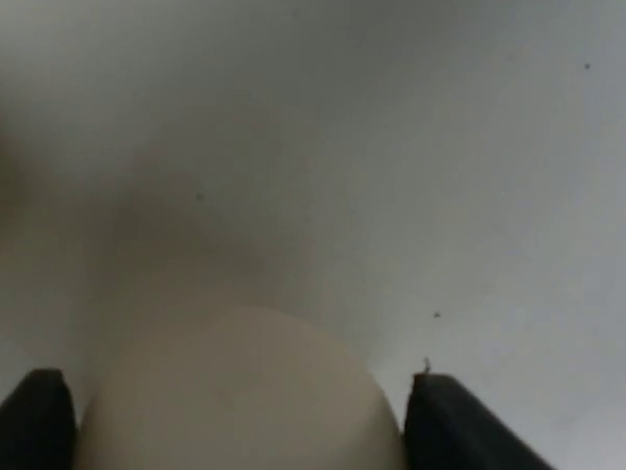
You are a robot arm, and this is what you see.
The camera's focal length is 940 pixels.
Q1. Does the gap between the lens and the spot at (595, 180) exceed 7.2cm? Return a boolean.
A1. true

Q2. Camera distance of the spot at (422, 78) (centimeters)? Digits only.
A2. 13.6

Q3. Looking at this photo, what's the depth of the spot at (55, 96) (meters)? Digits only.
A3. 0.123

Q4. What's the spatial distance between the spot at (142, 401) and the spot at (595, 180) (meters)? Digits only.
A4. 0.078

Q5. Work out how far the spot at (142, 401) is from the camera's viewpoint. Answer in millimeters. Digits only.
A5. 103

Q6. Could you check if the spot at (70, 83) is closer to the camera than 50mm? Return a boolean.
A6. false

